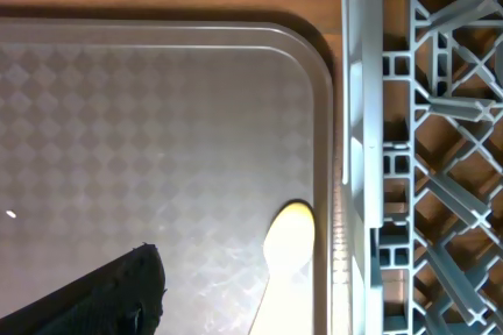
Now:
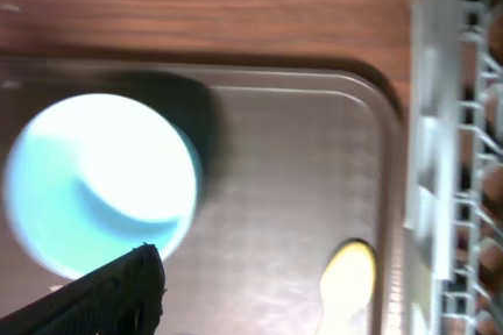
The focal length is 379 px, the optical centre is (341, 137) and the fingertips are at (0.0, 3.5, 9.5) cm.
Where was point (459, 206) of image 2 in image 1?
[395, 158]
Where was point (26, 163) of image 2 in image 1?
out of view
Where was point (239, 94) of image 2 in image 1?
[160, 54]
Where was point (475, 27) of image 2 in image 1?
out of view
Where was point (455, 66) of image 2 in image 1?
[380, 15]
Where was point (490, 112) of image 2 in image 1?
[422, 61]
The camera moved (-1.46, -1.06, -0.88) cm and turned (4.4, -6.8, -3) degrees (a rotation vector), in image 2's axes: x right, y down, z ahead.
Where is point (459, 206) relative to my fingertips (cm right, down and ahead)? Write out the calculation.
Same point in image 1: (395, 158)
Lens distortion: small
With the camera's turn undone = (395, 158) rotated by (-4.4, 6.8, 3) degrees = (441, 192)
Parallax in x = 441 - 459 = -18 px
Pixels from centre = 441 - 341 = 100 px
Depth = (focal length × move right - pixels from centre × move ahead) / parallax = (379 × (-1.46) - 100 × (-0.88)) / (-18) = (-553.34 - (-88)) / (-18) = -465.34 / (-18) = 25.9 cm
Right of the camera = (x - centre x) × depth / focal length = (459 - 341) × 25.9 / 379 = 8.1 cm
Down from the camera = (y - centre y) × depth / focal length = (206 - 137) × 25.9 / 379 = 4.7 cm
From the fingertips = (right, down, depth) - fingertips = (8.1, 4.7, 25.9) - (0.0, 3.5, 9.5) = (8.1, 1.2, 16.4) cm
Between the fingers? no
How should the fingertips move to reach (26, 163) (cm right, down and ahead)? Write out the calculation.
Same point in image 1: out of view, so can't triangulate
Depth by eye ≈ 25.4 cm
Right of the camera ≈ -21.4 cm
Down from the camera ≈ 1.7 cm
From the fingertips = (right, down, depth) - fingertips = (-21.4, 1.7, 25.4) - (0.0, 3.5, 9.5) = (-21.4, -1.8, 15.9) cm
Between the fingers? no
